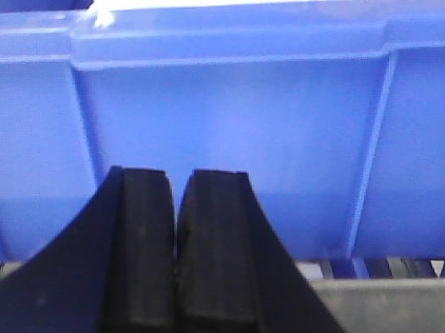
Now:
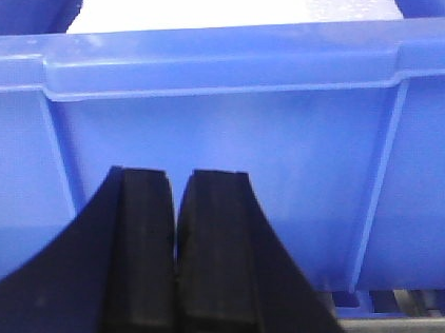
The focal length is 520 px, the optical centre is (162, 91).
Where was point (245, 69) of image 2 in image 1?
[250, 40]
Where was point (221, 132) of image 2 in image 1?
[228, 102]
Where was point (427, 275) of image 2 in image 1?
[419, 243]
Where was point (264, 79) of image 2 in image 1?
[266, 50]
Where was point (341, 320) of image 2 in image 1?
[337, 281]
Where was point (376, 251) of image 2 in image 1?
[371, 219]
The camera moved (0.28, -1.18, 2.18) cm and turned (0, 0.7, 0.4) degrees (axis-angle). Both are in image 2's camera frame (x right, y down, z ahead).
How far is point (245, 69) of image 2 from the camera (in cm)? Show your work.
Match in image 1: (250, 40)
Lens distortion: small
Without the rotation = (250, 40) rotated by (0, -0.7, -0.4) degrees = (243, 40)
Shift in y = 40 - 69 = -29 px
Pixels from centre = 40 - 91 = -51 px
Depth = (focal length * move down - pixels from centre * move ahead) / shift = (520 * (-1.18) - (-51) * 2.18) / (-29) = (-613.6 - (-111.18)) / (-29) = -502.42 / (-29) = 17.3 cm
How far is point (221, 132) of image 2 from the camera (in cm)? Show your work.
Match in image 1: (228, 102)
Lens distortion: small
Without the rotation = (228, 102) rotated by (0, -0.7, -0.4) degrees = (222, 102)
Shift in y = 102 - 132 = -30 px
Pixels from centre = 102 - 91 = 11 px
Depth = (focal length * move down - pixels from centre * move ahead) / shift = (520 * (-1.18) - 11 * 2.18) / (-30) = (-613.6 - 23.98) / (-30) = -637.58 / (-30) = 21.3 cm
